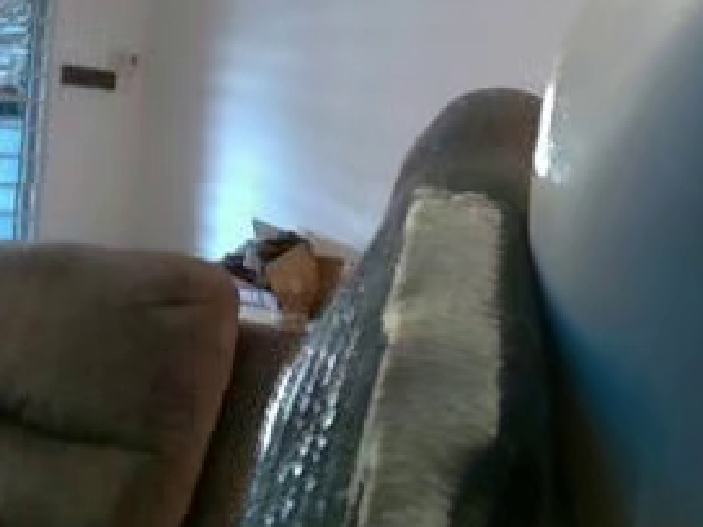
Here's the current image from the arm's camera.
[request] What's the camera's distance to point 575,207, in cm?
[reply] 6.5 cm, roughly.
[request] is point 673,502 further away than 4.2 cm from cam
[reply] yes
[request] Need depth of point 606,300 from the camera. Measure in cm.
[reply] Roughly 6.5 cm.
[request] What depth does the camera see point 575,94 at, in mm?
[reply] Its depth is about 63 mm.
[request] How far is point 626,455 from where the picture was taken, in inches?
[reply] It's roughly 2.7 in from the lens.
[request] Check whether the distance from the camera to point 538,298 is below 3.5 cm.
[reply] no
